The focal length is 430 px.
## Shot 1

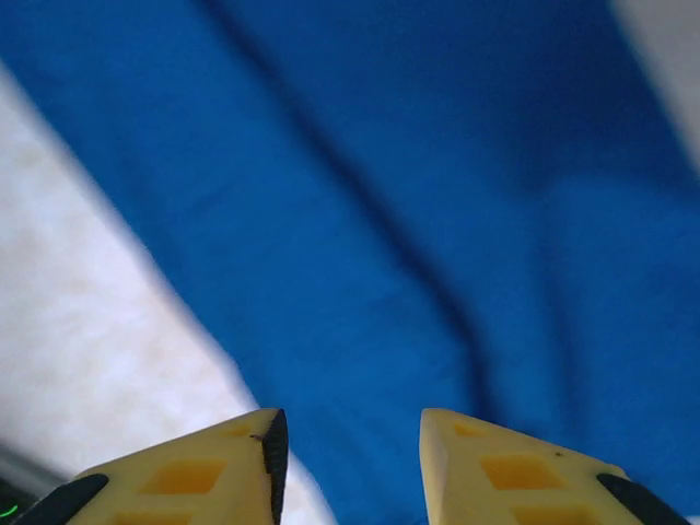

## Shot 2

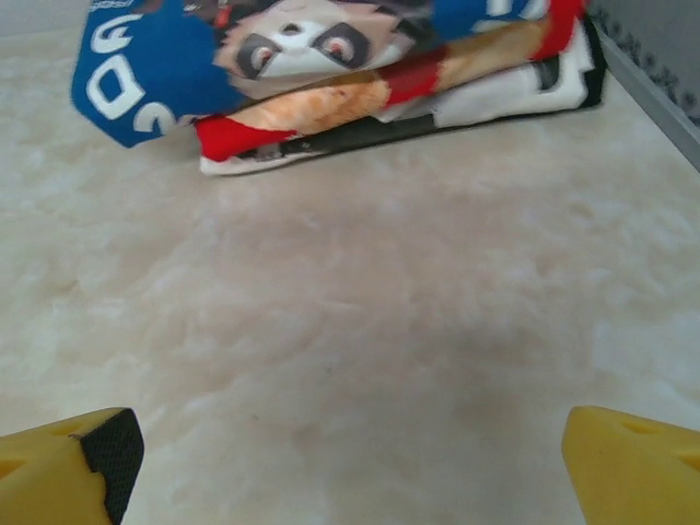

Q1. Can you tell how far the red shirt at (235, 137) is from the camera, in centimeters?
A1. 23.0 cm

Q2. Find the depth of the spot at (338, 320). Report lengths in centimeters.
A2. 22.0 cm

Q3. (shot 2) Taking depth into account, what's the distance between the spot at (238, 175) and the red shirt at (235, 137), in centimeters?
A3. 6.2 cm

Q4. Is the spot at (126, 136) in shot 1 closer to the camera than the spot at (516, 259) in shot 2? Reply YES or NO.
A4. YES

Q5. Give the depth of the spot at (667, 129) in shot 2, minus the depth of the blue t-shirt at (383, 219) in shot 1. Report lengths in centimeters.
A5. 11.9 cm

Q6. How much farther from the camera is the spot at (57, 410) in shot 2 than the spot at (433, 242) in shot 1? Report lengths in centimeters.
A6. 4.5 cm

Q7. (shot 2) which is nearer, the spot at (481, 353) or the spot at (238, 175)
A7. The spot at (481, 353)

